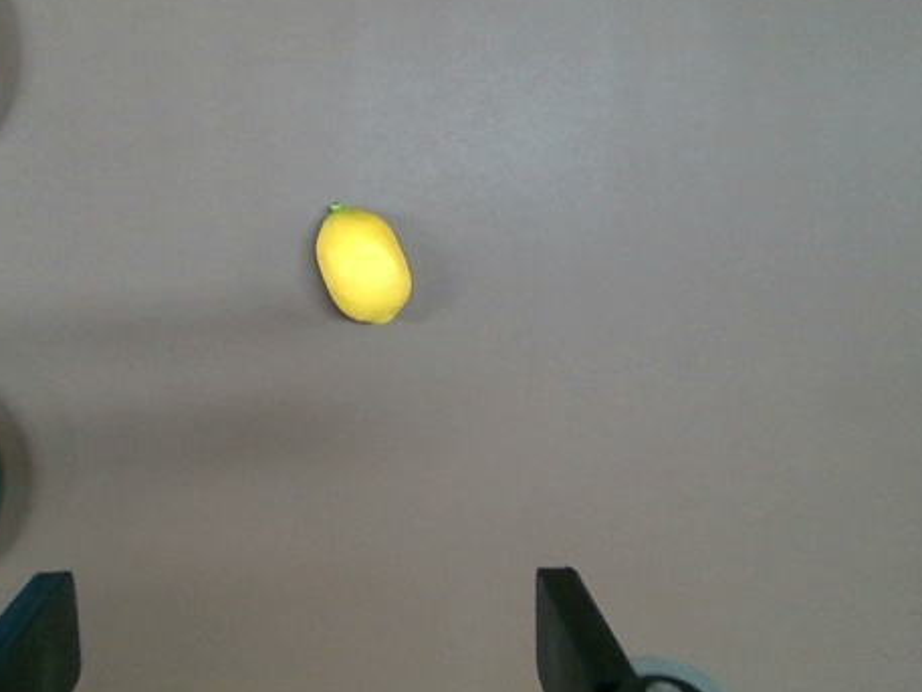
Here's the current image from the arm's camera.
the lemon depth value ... 540 millimetres
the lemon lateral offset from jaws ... right by 13 millimetres
